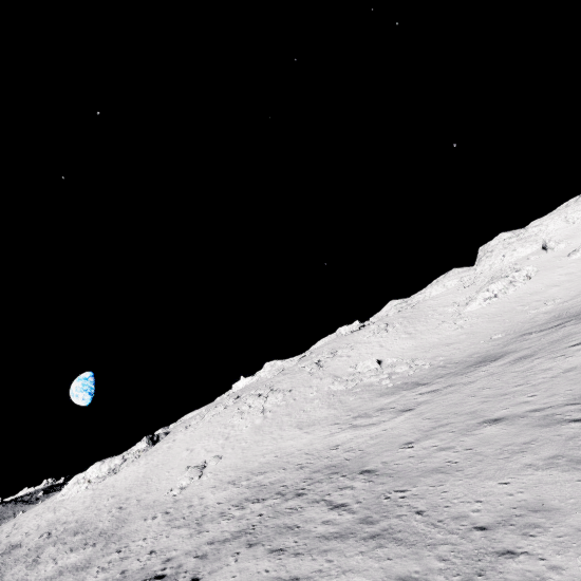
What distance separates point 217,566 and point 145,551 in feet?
29.2

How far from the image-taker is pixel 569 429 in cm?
1246

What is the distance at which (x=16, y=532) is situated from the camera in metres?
37.2

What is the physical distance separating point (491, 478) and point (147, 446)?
1846 inches

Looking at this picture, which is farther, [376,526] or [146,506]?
[146,506]

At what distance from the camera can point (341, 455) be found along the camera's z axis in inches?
799

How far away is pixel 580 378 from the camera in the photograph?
638 inches

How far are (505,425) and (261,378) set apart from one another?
44552mm

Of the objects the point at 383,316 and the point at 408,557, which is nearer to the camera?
the point at 408,557

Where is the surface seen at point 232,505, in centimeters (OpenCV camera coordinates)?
(-355, 1345, 2039)

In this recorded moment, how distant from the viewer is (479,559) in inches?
332

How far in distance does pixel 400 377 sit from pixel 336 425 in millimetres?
9507

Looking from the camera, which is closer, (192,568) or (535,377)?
(192,568)

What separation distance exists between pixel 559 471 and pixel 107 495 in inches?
1637

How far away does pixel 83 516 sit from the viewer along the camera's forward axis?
32.4m

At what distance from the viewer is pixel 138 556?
18991 mm

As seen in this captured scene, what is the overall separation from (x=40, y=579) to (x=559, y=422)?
1270 inches

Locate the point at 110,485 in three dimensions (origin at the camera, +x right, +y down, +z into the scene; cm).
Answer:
(-2142, 2342, 3948)

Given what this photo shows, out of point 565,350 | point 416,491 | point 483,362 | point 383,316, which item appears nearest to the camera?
point 416,491

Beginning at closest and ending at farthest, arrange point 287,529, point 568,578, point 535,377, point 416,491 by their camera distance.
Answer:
point 568,578 < point 416,491 < point 287,529 < point 535,377

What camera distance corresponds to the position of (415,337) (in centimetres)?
4423

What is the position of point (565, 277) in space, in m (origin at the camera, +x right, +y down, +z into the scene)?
(34.52, -1.44, 41.90)

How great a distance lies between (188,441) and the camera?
41.1m
